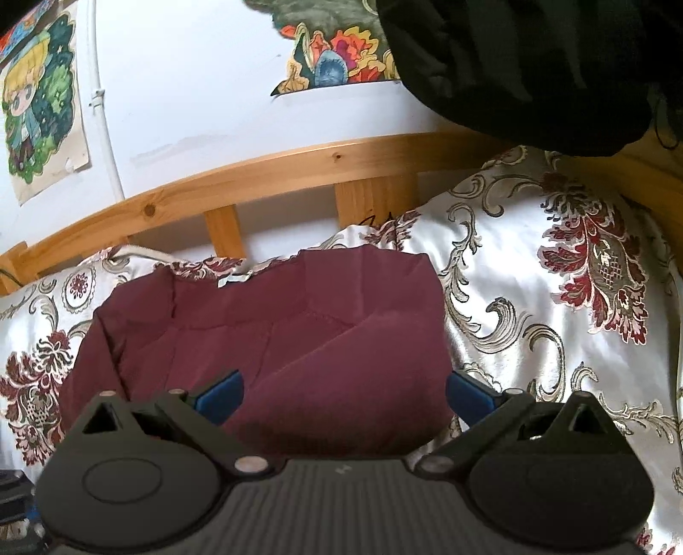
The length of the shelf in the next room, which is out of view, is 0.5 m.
Query: Determine whether the spot at pixel (422, 274) or the glossy white bedspread seen at (533, 299) is closer to the camera. Use a full sentence.
Result: Weighing the spot at pixel (422, 274) against the glossy white bedspread seen at (533, 299) for camera distance, the nearer is the glossy white bedspread seen at (533, 299).
Query: Can you tell how far the pine headboard seen at (299, 165) is from the camera? (in m) Use a full sentence.
Result: From the look of it, the pine headboard seen at (299, 165) is 0.392 meters from the camera.
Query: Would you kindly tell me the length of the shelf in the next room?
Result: The shelf in the next room is 0.5 m long.
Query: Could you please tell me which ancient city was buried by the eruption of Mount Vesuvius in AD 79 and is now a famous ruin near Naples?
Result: Pompeii
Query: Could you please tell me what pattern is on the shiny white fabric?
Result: It has dark red floral motifs with beige and grey curling scrolls.
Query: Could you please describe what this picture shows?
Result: A dark gripper reaches towards a folded maroon cloth lying on shiny, patterned white fabric, with a wooden rail and a white wall with colourful pictures behind it.
